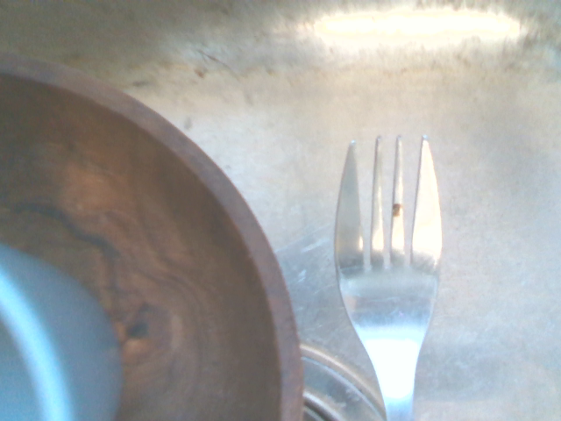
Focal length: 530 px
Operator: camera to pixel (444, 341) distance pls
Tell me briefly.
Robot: Pixel (444, 341) sits about 8.4in away.
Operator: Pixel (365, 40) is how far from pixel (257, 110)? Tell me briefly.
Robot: It's about 2.2in.
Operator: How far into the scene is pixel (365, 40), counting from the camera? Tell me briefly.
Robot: The depth is 9.0in.
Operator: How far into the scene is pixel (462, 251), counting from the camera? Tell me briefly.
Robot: Pixel (462, 251) sits about 8.6in away.
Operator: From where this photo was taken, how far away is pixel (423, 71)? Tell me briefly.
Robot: Estimated at 9.0in.
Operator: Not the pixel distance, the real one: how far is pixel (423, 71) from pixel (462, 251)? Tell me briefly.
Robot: My estimate is 3.1in.
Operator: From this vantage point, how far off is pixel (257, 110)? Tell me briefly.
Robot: I'd estimate 8.9in.
